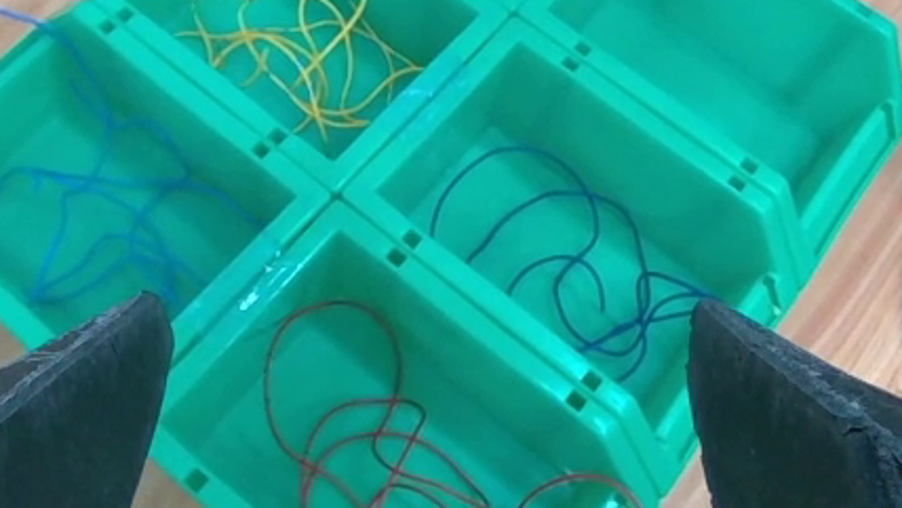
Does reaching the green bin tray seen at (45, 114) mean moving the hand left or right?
left
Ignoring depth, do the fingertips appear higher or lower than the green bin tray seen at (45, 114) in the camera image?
lower
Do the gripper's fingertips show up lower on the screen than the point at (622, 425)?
no
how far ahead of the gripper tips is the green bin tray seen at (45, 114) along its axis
23.6 cm
